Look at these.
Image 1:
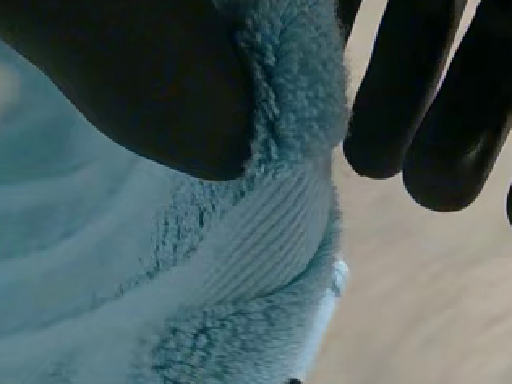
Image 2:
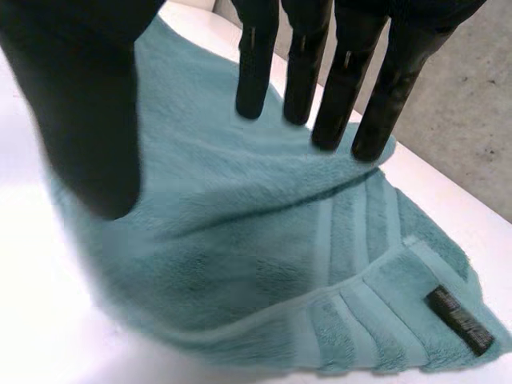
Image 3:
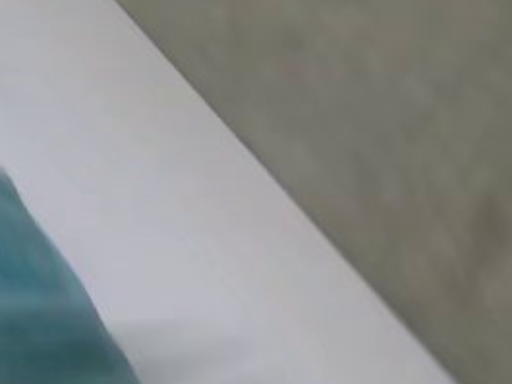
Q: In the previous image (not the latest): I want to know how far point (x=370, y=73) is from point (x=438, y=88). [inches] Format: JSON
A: {"estimate_in": 5.3}
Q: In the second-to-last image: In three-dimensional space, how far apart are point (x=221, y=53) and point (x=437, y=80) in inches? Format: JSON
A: {"estimate_in": 16.4}
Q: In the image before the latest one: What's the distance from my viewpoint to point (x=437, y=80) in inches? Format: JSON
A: {"estimate_in": 22.7}
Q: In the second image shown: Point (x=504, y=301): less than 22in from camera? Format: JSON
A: {"estimate": true}
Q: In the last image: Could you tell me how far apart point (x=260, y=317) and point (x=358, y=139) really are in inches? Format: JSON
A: {"estimate_in": 8.9}
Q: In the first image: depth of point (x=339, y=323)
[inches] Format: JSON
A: {"estimate_in": 23.0}
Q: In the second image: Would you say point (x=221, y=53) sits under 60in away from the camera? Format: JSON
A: {"estimate": true}
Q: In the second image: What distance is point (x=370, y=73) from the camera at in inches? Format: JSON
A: {"estimate_in": 25.6}
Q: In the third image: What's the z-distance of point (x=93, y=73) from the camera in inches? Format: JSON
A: {"estimate_in": 23.9}
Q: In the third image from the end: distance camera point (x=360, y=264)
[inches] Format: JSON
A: {"estimate_in": 23.2}
